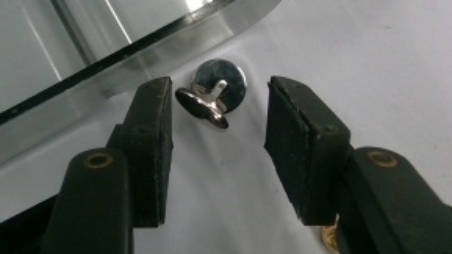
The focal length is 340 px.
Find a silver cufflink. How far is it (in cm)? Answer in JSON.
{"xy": [215, 96], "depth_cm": 9.7}
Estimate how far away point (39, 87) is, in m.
0.110
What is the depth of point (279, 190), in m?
0.113
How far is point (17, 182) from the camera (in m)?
0.106
